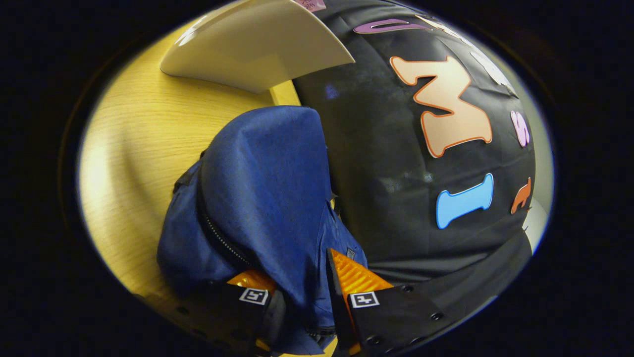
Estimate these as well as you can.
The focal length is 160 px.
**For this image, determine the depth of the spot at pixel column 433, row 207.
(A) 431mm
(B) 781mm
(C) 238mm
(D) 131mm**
(A) 431mm

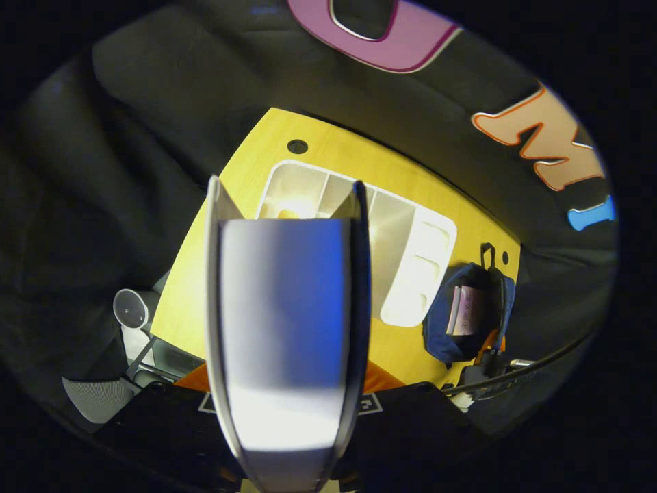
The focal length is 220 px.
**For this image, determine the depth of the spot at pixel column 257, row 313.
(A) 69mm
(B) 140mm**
(A) 69mm

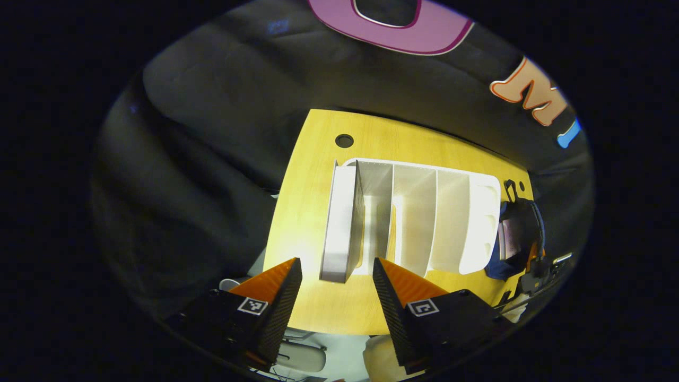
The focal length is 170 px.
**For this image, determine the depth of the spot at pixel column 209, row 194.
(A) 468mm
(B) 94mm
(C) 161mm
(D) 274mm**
(A) 468mm

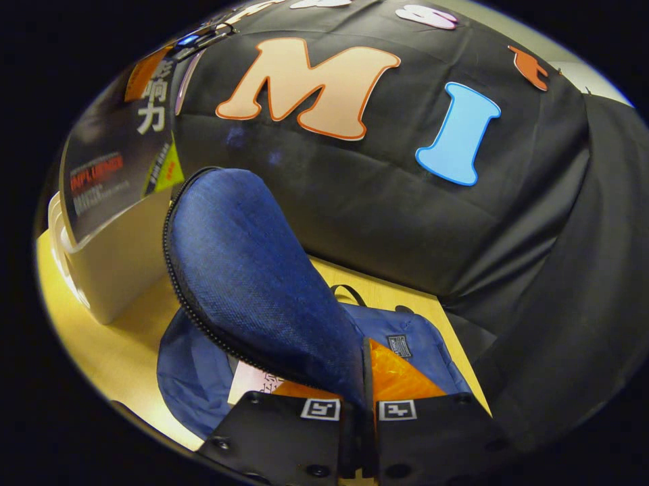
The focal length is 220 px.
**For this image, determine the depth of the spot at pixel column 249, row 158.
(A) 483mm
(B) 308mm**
(A) 483mm

